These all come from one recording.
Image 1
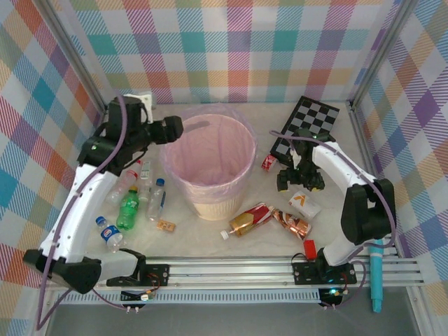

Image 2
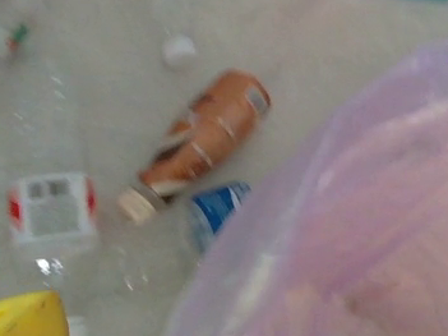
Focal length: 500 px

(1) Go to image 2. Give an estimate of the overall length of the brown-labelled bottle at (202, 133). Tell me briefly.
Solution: Around 16.4 cm long.
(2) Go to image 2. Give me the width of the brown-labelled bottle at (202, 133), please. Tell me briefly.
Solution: 5.2 cm
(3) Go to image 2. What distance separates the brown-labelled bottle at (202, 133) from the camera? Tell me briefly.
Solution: 43.2 cm, roughly.
